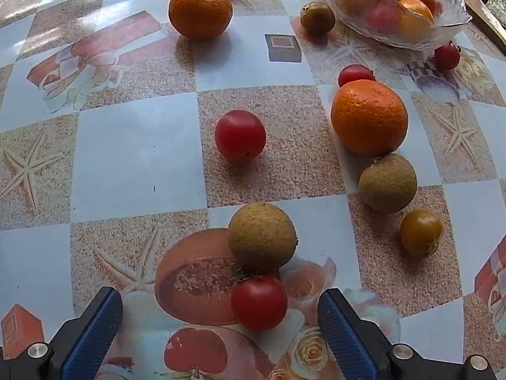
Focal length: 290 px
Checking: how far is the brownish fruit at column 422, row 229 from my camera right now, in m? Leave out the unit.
0.106

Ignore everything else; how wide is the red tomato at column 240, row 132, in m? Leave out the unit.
0.022

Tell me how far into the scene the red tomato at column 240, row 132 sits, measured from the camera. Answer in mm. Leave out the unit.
117

